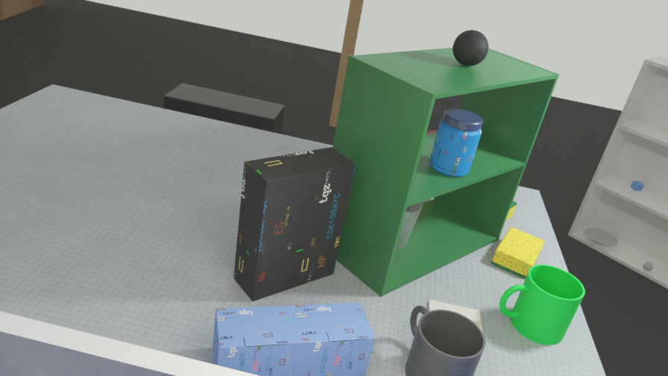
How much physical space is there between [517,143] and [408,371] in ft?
1.643

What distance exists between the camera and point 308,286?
896 mm

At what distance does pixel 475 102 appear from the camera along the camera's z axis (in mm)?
1086

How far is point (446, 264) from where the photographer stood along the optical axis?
3.320ft

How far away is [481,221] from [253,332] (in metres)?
0.612

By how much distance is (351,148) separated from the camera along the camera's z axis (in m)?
0.880

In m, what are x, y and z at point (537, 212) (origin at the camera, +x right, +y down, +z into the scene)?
(0.463, 0.057, 1.255)

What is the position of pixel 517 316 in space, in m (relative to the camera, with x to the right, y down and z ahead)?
(0.293, 0.206, 0.882)

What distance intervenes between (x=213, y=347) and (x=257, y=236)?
161 millimetres

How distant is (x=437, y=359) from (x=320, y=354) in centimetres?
15.0

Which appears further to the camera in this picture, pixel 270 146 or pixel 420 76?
pixel 270 146

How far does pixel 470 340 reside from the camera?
2.516 feet

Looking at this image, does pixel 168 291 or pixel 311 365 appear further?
pixel 168 291

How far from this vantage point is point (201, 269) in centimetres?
89.0

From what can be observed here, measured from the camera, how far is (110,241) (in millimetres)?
916

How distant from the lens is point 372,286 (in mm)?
913
